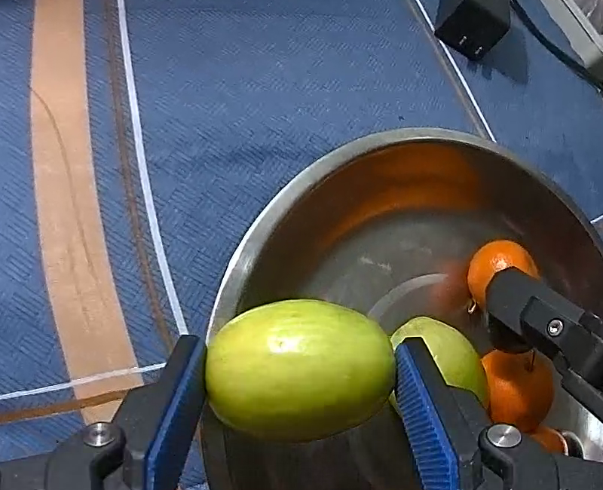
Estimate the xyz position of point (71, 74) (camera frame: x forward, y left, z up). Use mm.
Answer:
(181, 104, 76)

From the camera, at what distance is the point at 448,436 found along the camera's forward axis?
8.1cm

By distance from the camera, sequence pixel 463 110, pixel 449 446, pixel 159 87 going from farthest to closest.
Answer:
1. pixel 463 110
2. pixel 159 87
3. pixel 449 446

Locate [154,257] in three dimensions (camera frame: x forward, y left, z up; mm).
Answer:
(170, 56, -5)

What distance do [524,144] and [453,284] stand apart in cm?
12.4

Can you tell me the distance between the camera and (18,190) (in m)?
0.158

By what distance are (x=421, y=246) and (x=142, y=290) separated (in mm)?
128

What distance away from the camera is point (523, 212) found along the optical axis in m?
0.226

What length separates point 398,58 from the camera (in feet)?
0.842

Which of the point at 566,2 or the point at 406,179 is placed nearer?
the point at 406,179

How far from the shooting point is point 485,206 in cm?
22.6

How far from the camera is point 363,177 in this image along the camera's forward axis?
18.9 cm

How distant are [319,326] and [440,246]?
126 mm

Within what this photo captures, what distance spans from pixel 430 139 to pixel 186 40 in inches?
4.99

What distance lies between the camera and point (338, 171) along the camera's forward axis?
0.574 ft

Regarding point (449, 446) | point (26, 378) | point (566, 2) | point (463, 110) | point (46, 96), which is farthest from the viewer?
point (566, 2)

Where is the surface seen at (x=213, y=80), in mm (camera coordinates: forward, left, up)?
(205, 41, 77)

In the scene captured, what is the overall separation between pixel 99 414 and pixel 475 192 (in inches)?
7.71

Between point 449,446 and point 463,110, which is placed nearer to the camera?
point 449,446

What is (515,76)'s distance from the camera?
0.298m

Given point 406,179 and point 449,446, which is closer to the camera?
point 449,446

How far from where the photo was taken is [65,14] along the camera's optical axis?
19.0 cm

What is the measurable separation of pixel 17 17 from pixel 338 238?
19.3 centimetres
